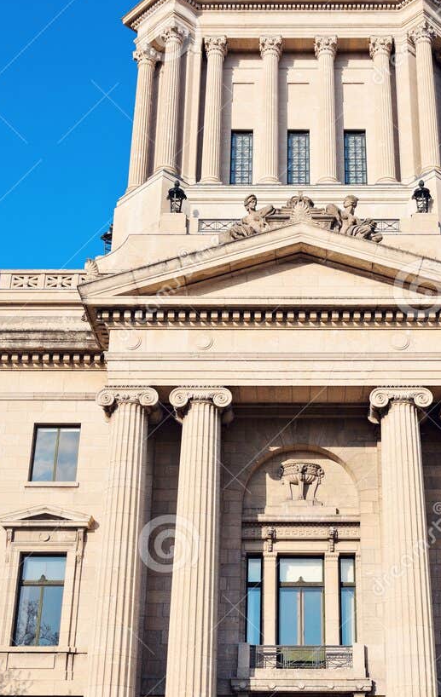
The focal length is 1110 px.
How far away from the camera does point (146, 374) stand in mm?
33650

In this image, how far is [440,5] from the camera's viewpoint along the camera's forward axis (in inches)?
1968

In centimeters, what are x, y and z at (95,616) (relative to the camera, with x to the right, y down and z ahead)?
(-346, 739, 3052)

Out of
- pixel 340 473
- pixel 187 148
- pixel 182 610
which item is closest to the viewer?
pixel 182 610

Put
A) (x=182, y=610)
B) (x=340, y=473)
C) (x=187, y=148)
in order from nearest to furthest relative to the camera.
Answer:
(x=182, y=610)
(x=340, y=473)
(x=187, y=148)

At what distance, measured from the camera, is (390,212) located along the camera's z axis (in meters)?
43.9

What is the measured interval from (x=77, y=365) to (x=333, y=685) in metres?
13.5

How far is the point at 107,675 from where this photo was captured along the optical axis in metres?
29.3

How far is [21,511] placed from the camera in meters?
34.7

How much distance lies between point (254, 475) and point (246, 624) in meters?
4.86

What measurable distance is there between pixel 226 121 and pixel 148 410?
18952 mm

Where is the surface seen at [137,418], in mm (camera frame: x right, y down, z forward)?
(-2439, 2089, 33122)

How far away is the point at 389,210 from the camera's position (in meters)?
44.1

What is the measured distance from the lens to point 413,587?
98.7ft

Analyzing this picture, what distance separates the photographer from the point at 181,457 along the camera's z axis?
32.8m

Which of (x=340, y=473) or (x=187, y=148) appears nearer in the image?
(x=340, y=473)

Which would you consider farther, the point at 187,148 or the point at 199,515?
the point at 187,148

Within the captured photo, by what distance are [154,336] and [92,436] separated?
4.33 meters

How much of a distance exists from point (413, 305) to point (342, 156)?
15059 mm

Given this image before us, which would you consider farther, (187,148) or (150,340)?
(187,148)

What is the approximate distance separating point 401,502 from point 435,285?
680 centimetres

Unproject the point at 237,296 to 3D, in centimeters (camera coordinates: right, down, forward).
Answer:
(53, -155, 3399)

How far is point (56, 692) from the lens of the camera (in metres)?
31.8
